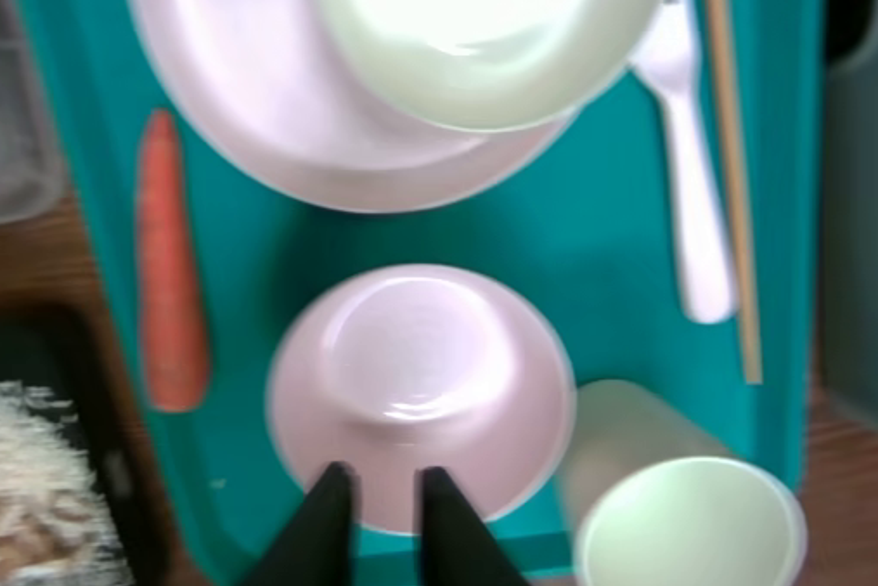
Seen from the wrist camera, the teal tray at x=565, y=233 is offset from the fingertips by 79 mm to the right.
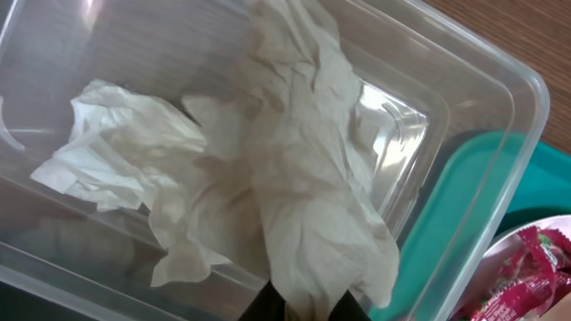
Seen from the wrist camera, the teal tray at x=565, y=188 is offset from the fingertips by 208 mm to the right.
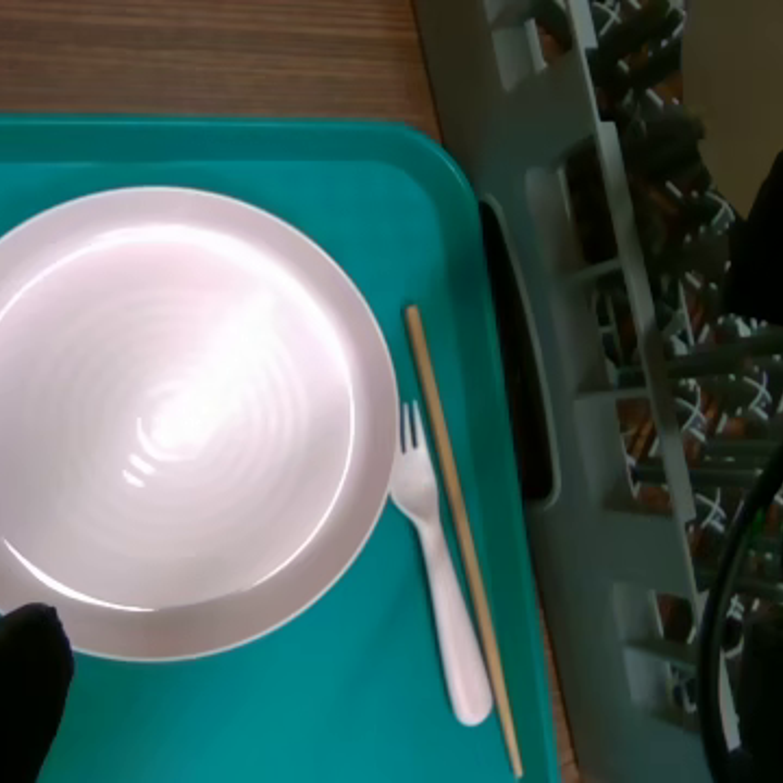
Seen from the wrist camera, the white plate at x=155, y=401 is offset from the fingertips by 103 mm to the left.
